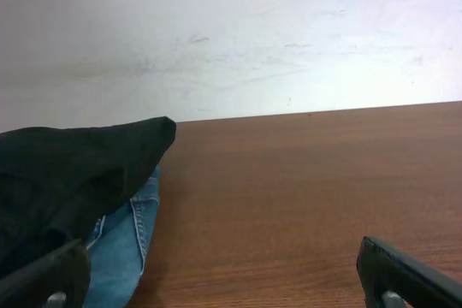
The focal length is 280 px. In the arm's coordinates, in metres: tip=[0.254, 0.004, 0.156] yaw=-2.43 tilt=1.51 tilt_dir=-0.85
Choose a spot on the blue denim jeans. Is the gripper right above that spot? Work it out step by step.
Blue denim jeans: at (117, 243)
Going straight down, the gripper lands: below the image
Offset right in the image ≈ -0.118 m
Offset up in the image ≈ 0.132 m
Image right, in the arm's axes = (cos(yaw), sin(yaw)) = (cos(-2.43), sin(-2.43)) = (-0.757, -0.653)
Image up, in the arm's axes = (-sin(yaw), cos(yaw)) = (0.653, -0.757)
Move = offset right × image right + offset up × image up = -0.118 × (-0.757, -0.653) + 0.132 × (0.653, -0.757) = (0.176, -0.023) m
Goal = tip + move = (0.254, 0.004) + (0.176, -0.023) = (0.430, -0.019) m
Length of the move = √(0.176² + (-0.023)²) = 0.177 m
Lined up (within 0.02 m)? 0.177 ≥ 0.02, so no
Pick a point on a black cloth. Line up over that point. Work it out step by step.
Black cloth: at (41, 178)
Going straight down, the gripper lands: below the image
Offset right in the image ≈ -0.169 m
Offset up in the image ≈ 0.138 m
Image right, in the arm's axes = (cos(yaw), sin(yaw)) = (cos(-2.43), sin(-2.43)) = (-0.757, -0.653)
Image up, in the arm's axes = (-sin(yaw), cos(yaw)) = (0.653, -0.757)
Move = offset right × image right + offset up × image up = -0.169 × (-0.757, -0.653) + 0.138 × (0.653, -0.757) = (0.218, 0.006) m
Goal = tip + move = (0.254, 0.004) + (0.218, 0.006) = (0.472, 0.010) m
Length of the move = √(0.218² + 0.006²) = 0.218 m
Lined up before the move (within 0.02 m)? 0.218 ≥ 0.02, so no
